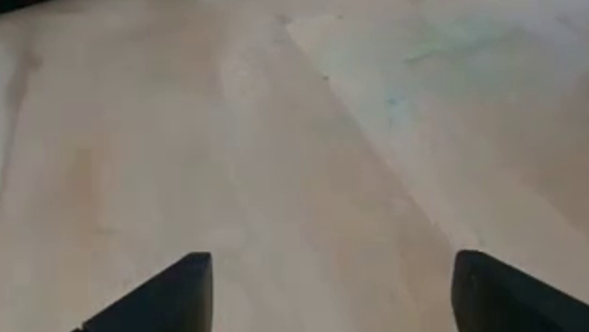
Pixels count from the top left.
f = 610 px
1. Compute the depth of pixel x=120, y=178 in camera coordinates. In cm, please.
31.2 cm
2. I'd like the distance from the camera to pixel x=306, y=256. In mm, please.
244 mm
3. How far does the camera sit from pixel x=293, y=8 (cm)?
45.6 cm
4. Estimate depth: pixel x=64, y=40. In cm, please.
49.0 cm
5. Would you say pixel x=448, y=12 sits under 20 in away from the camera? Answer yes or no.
Yes
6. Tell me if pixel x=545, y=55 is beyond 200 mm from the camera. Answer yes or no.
Yes
